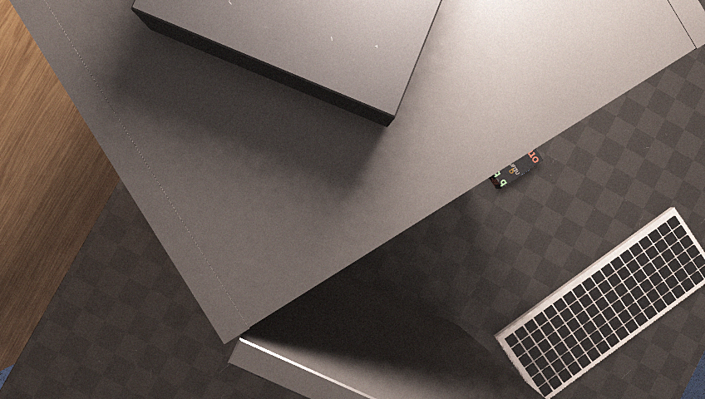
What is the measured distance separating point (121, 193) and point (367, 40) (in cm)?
67.9

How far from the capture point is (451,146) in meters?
0.27

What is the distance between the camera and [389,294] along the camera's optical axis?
0.82 m

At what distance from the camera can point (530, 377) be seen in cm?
83.6

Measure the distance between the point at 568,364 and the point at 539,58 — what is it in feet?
2.28

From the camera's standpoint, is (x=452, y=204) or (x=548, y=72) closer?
(x=548, y=72)

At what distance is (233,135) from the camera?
10.48 inches

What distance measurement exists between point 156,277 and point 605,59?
716 mm

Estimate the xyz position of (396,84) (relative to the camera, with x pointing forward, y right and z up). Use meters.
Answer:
(0.242, 0.020, 0.052)

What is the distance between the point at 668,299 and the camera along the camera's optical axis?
849mm

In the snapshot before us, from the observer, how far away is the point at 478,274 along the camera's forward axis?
84.7cm

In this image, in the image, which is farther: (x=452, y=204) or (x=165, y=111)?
(x=452, y=204)

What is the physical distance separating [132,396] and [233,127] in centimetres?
69.7

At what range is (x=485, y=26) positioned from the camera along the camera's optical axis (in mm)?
275

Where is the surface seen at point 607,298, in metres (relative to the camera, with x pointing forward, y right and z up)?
(0.843, 0.403, -0.157)

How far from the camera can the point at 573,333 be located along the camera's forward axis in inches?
33.12

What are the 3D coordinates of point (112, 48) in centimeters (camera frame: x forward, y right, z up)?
(26.3, -11.9, 7.5)

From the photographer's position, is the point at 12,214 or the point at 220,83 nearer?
the point at 220,83

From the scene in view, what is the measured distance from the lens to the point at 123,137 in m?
0.26

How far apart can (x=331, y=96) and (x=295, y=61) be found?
0.91 inches

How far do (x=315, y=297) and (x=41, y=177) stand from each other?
656 millimetres
